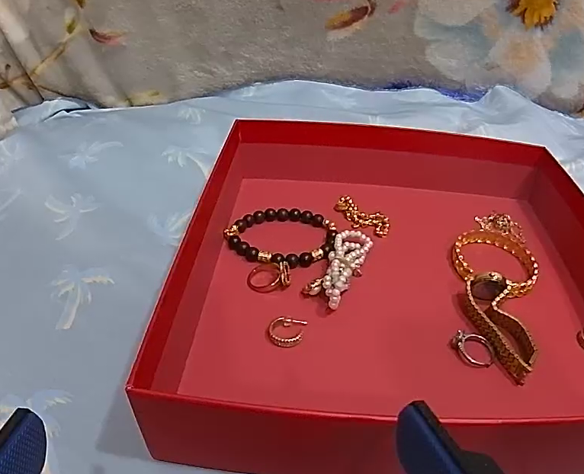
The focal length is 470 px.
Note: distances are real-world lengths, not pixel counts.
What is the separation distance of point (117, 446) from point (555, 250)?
0.303m

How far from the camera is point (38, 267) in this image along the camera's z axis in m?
0.266

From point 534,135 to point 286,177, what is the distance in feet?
0.789

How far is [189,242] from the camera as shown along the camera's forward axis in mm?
217

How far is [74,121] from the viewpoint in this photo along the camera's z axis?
43.9cm

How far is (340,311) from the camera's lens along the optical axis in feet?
0.808

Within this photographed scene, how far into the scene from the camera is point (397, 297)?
0.257m

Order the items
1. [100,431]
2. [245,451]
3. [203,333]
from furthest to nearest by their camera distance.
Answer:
[203,333] > [100,431] > [245,451]

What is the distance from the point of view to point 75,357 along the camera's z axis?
20.9 centimetres

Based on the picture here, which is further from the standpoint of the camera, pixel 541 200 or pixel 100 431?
pixel 541 200

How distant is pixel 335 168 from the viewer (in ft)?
1.148

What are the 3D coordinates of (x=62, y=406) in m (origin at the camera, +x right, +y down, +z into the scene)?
(-0.102, 0.076, 0.184)

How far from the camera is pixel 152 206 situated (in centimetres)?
32.2

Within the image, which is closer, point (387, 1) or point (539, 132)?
point (539, 132)

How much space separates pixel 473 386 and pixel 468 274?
0.081 meters

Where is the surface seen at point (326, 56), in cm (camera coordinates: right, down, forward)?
(4.1, -19.2, 47.4)

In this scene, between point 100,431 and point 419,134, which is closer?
point 100,431

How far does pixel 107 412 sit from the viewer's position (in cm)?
18.4

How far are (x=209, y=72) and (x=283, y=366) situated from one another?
0.378m

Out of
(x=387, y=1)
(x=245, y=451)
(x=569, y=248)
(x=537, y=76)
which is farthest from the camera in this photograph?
(x=537, y=76)

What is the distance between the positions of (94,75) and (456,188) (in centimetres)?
40.4

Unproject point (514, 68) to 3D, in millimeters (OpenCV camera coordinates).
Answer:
(252, -188, 458)

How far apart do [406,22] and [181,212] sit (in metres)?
0.309
